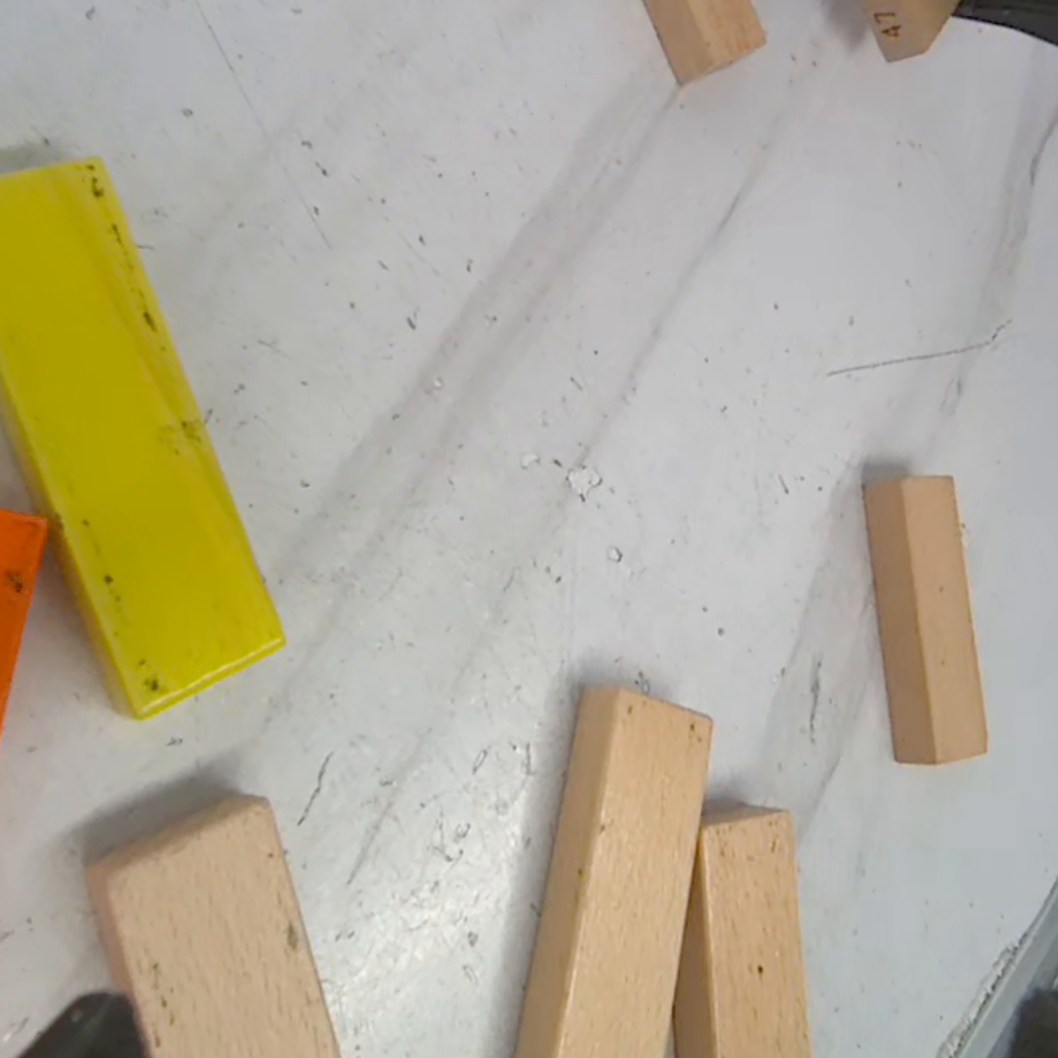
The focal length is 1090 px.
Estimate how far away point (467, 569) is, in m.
0.24
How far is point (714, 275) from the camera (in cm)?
29.7
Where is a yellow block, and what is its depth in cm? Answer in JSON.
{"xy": [41, 254], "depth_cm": 18.4}
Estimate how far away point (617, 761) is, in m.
0.24
